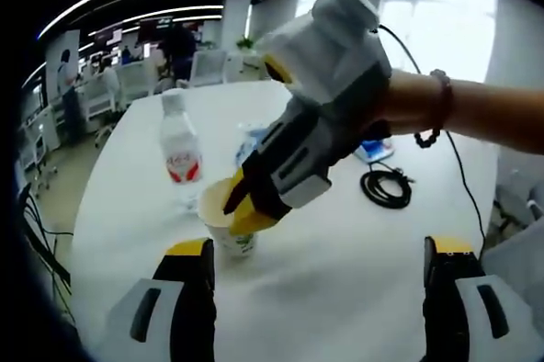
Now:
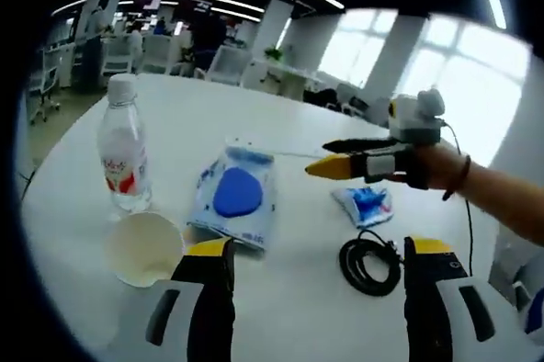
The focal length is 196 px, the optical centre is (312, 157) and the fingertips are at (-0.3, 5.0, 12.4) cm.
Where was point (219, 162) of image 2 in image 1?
[245, 143]
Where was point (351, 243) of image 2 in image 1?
[366, 175]
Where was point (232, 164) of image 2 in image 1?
[255, 141]
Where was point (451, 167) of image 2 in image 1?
[427, 97]
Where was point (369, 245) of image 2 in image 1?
[381, 174]
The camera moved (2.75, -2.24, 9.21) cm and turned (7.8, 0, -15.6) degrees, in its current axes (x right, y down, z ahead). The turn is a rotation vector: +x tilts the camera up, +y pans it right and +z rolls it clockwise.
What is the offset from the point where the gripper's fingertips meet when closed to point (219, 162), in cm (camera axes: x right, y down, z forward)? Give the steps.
Same point in image 1: (245, 143)
Lens distortion: too large to triangulate
Depth by eye ≈ 33.0 cm
Right of the camera ≈ -17.2 cm
Down from the camera ≈ 0.8 cm
From the fingertips = (right, down, depth) - fingertips = (-17.2, 0.8, 33.0) - (-0.3, 5.0, 12.4) = (-16.9, -4.2, 20.6) cm
Between the fingers? no
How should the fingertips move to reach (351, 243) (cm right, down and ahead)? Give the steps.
Same point in image 1: (366, 175)
Lens distortion: too large to triangulate
Depth by eye ≈ 29.2 cm
Right of the camera ≈ 6.3 cm
Down from the camera ≈ 13.8 cm
From the fingertips = (right, down, depth) - fingertips = (6.3, 13.8, 29.2) - (-0.3, 5.0, 12.4) = (6.6, 8.8, 16.8) cm
Between the fingers? no
